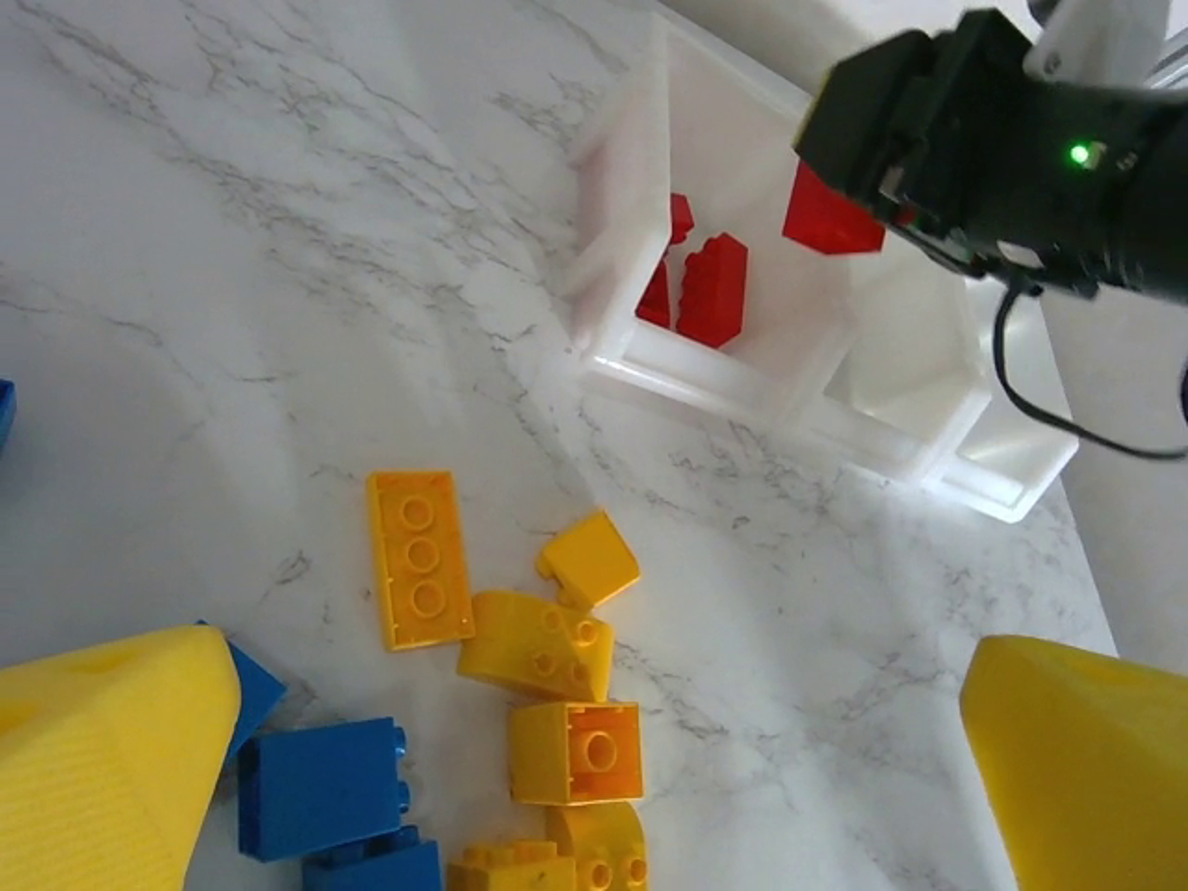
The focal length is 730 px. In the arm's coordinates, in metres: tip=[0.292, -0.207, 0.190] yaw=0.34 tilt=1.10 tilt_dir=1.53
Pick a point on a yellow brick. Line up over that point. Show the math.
Yellow brick: at (539, 648)
Spot straight below the gripper: (295, 731)
Offset right in the image: about 0.084 m
Offset up in the image: about 0.035 m
Image right, in the arm's axes = (cos(yaw), sin(yaw)) = (cos(0.34), sin(0.34)) = (0.943, 0.333)
Image up, in the arm's axes = (-sin(yaw), cos(yaw)) = (-0.333, 0.943)
Move = offset right * image right + offset up * image up = 0.084 * (0.943, 0.333) + 0.035 * (-0.333, 0.943) = (0.068, 0.061) m
Goal = tip + move = (0.292, -0.207) + (0.068, 0.061) = (0.360, -0.146) m
Length of the move = sqrt(0.068^2 + 0.061^2) = 0.091 m
Lined up to begin with (within 0.02 m)? 0.091 >= 0.02, so no
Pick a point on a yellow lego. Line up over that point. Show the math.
Yellow lego: at (422, 593)
Spot straight below the gripper: (295, 731)
Offset right in the image: about 0.040 m
Offset up in the image: about 0.051 m
Image right, in the arm's axes = (cos(yaw), sin(yaw)) = (cos(0.34), sin(0.34)) = (0.943, 0.333)
Image up, in the arm's axes = (-sin(yaw), cos(yaw)) = (-0.333, 0.943)
Move = offset right * image right + offset up * image up = 0.040 * (0.943, 0.333) + 0.051 * (-0.333, 0.943) = (0.021, 0.061) m
Goal = tip + move = (0.292, -0.207) + (0.021, 0.061) = (0.313, -0.146) m
Length of the move = sqrt(0.021^2 + 0.061^2) = 0.065 m
Lined up to begin with (within 0.02 m)? 0.065 >= 0.02, so no
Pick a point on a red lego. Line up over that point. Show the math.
Red lego: at (715, 270)
Spot straight below the gripper: (295, 731)
Offset right in the image: about 0.173 m
Offset up in the image: about 0.243 m
Image right, in the arm's axes = (cos(yaw), sin(yaw)) = (cos(0.34), sin(0.34)) = (0.943, 0.333)
Image up, in the arm's axes = (-sin(yaw), cos(yaw)) = (-0.333, 0.943)
Move = offset right * image right + offset up * image up = 0.173 * (0.943, 0.333) + 0.243 * (-0.333, 0.943) = (0.082, 0.287) m
Goal = tip + move = (0.292, -0.207) + (0.082, 0.287) = (0.374, 0.080) m
Length of the move = sqrt(0.082^2 + 0.287^2) = 0.298 m
Lined up to begin with (within 0.02 m)? 0.298 >= 0.02, so no
